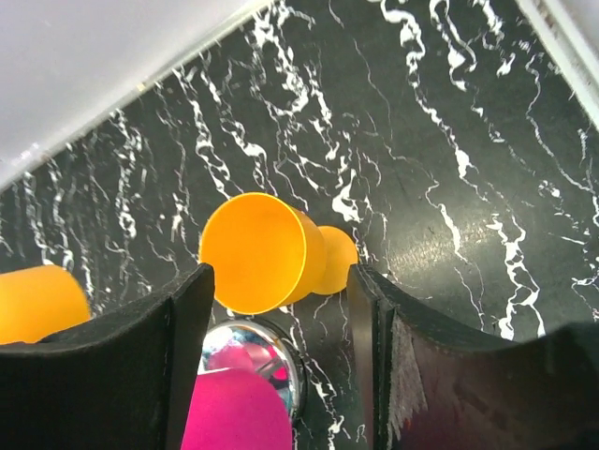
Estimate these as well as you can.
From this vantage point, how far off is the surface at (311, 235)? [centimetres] 26 cm.
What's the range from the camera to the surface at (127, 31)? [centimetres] 48 cm.
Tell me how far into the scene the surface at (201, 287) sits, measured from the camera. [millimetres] 127 mm.
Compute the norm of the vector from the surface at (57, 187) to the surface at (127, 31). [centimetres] 27 cm.
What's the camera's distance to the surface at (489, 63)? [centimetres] 36 cm.
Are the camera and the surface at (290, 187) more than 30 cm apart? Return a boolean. True
